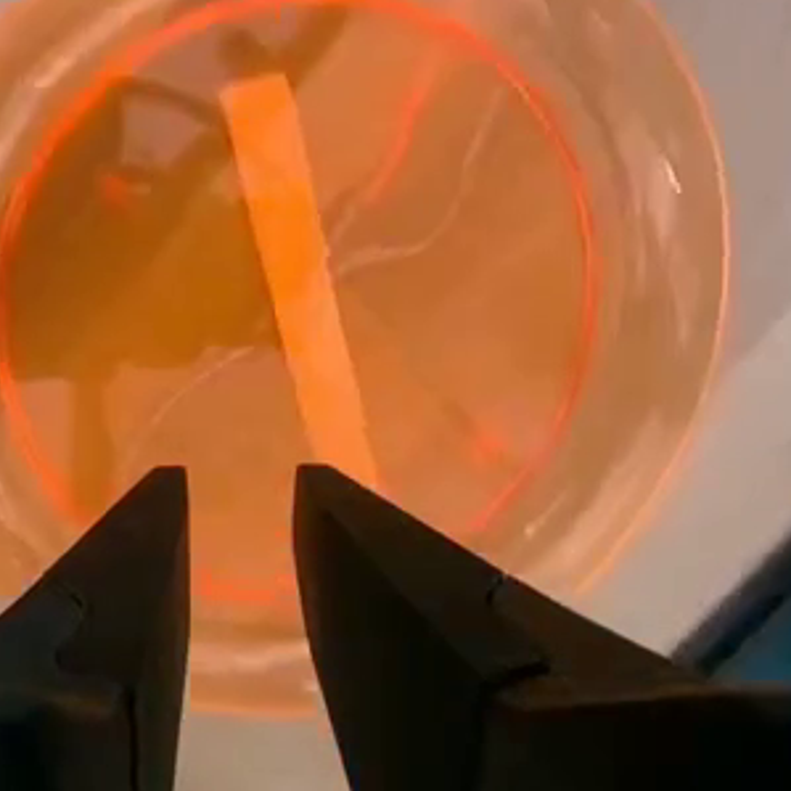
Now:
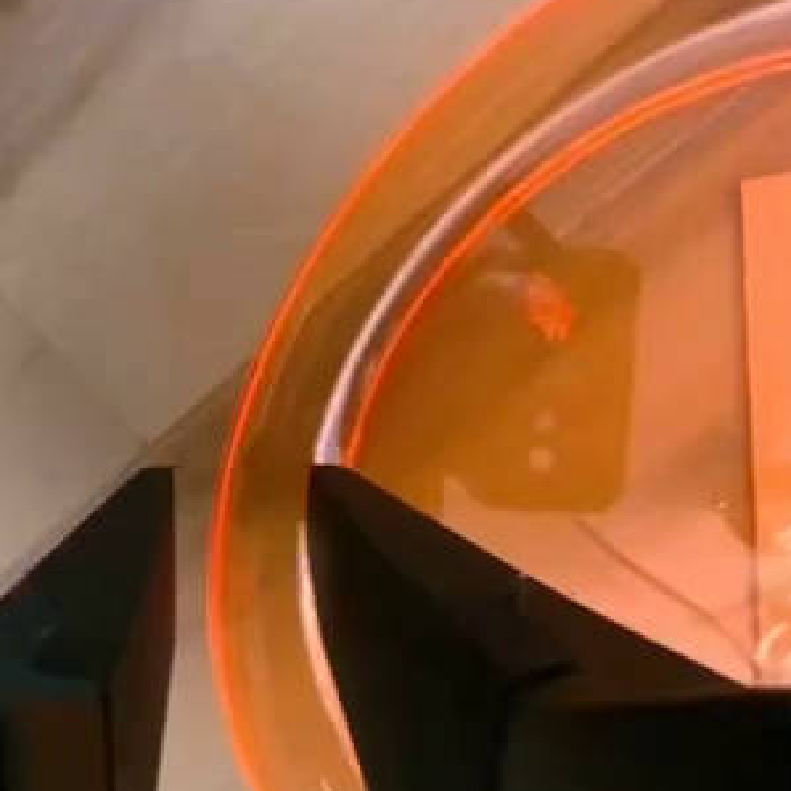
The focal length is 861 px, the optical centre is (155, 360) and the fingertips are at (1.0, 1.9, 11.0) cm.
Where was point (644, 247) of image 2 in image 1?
[173, 148]
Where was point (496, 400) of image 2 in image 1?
[108, 286]
